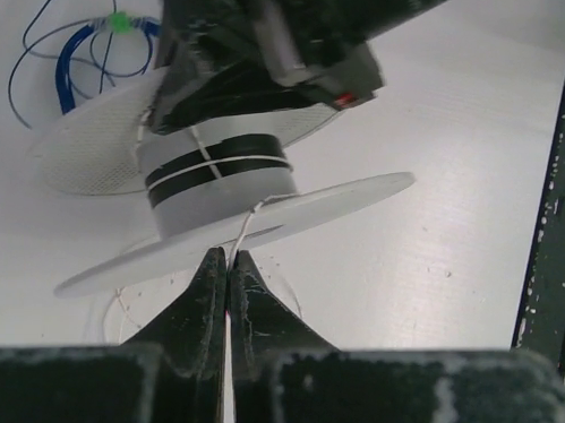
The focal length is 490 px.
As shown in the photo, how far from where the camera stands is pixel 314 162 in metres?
0.449

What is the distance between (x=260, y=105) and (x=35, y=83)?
0.311m

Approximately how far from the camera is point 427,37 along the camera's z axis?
469 mm

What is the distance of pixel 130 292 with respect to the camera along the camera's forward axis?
42.2 centimetres

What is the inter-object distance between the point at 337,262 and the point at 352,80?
0.982ft

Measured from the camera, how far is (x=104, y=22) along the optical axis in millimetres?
417

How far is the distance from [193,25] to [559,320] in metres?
0.469

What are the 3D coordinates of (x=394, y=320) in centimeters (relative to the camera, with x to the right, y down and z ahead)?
(9.9, 9.8, 45.1)

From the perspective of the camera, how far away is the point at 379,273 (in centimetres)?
45.2

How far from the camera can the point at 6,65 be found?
1.367ft

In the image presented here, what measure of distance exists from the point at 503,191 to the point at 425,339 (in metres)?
0.155

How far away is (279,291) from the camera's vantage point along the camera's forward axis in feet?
1.438

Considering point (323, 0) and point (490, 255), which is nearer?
point (323, 0)

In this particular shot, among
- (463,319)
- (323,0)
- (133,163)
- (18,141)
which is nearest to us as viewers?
(323,0)

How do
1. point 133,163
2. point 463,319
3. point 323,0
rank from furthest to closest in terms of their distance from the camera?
1. point 463,319
2. point 133,163
3. point 323,0

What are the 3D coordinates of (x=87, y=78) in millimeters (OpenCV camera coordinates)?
(-176, -120, 421)

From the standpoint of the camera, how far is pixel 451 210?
0.463m

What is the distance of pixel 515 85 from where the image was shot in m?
0.478

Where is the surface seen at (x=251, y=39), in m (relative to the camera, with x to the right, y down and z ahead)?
(-0.008, -0.044, 0.123)

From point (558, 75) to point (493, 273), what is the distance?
0.200 metres

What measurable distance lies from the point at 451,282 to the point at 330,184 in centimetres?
14.1

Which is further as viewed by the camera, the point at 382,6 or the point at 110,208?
the point at 110,208

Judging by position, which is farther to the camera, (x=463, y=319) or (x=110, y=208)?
(x=463, y=319)
